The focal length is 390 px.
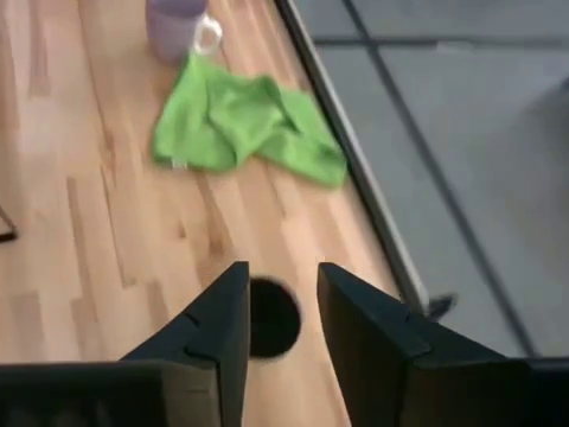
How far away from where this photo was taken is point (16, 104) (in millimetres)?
484

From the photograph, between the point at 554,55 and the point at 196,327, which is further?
the point at 554,55

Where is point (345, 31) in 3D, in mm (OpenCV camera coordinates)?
(356, -1073, 2294)

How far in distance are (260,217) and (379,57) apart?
2.049 meters

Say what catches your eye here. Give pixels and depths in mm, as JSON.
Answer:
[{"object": "black cup", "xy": [274, 320], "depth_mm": 398}]

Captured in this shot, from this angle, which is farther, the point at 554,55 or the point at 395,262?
the point at 554,55

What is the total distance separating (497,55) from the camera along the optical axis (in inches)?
102.26

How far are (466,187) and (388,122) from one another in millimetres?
520

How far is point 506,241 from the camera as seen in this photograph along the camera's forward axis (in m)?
1.975

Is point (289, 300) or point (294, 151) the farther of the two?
point (294, 151)

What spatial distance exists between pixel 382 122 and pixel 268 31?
1462mm

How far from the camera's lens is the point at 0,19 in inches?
20.76

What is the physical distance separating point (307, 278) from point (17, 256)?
353 millimetres

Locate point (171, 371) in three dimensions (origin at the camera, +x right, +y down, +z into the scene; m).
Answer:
(-0.010, 0.014, 0.034)

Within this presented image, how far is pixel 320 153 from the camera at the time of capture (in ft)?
1.980

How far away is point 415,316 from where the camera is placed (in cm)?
7.7

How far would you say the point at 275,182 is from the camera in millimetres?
571

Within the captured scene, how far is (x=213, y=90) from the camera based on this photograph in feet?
1.915
